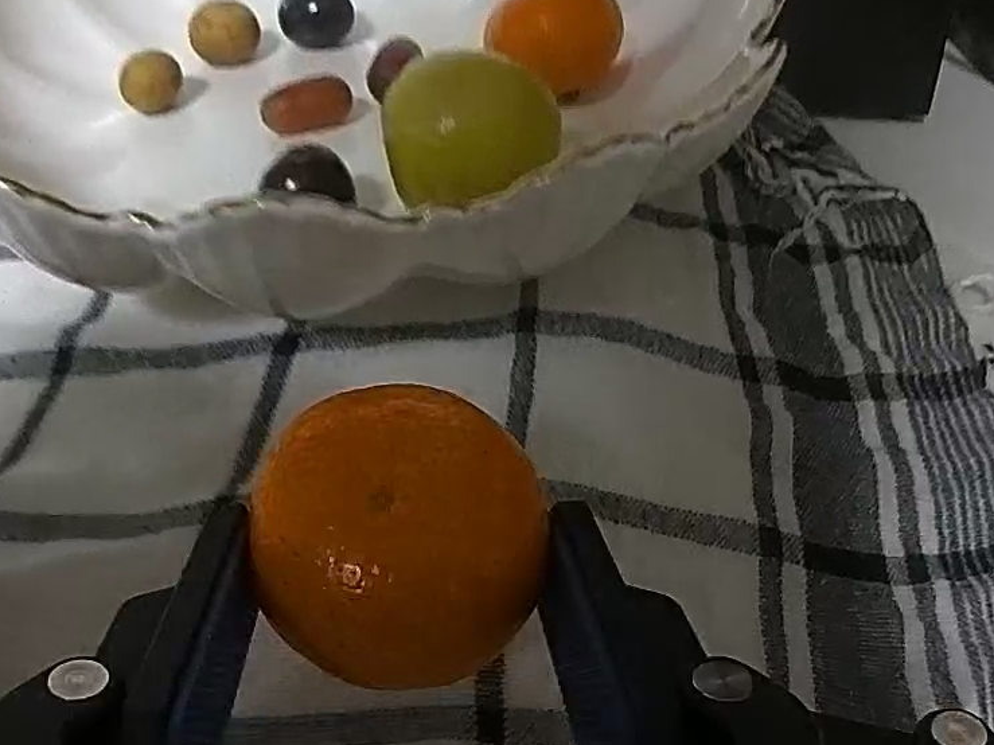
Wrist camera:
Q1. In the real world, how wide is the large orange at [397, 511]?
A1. Approximately 4.1 cm.

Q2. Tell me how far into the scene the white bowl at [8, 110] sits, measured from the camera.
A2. Somewhere near 25.1 cm.

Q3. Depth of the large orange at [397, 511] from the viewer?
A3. The depth is 10.6 cm.

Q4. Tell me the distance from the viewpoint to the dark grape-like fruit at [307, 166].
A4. 21.5 cm.

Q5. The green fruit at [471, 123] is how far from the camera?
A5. Its depth is about 19.6 cm.

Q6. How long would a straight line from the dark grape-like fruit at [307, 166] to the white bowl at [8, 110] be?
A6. Roughly 11.6 cm in a straight line.

